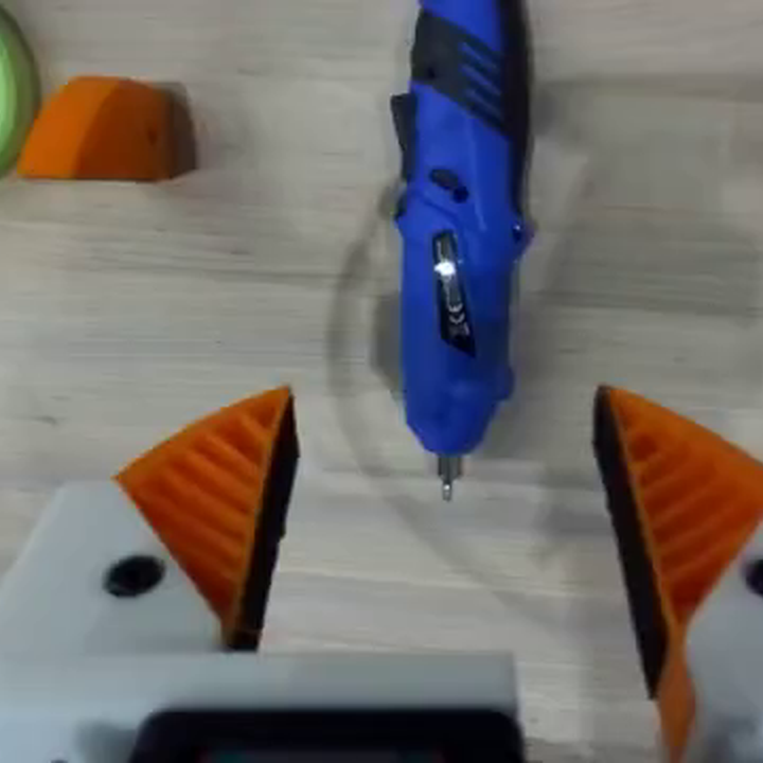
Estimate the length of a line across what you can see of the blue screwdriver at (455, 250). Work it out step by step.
Physical span ≈ 5.1 cm
Endpoints: (399, 250), (524, 250)
Span in the image = 524 - 399 = 125 px
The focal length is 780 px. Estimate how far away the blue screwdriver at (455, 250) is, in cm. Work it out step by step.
Depth = focal length × physical span / span in the image = 780 × 5.1 / 125 = 31.8 cm
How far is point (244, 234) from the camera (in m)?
0.35
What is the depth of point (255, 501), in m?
0.14
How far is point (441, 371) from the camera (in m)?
0.32
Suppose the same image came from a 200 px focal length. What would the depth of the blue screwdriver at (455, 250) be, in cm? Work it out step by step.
Depth = focal length × physical span / span in the image = 200 × 5.1 / 125 = 8.2 cm
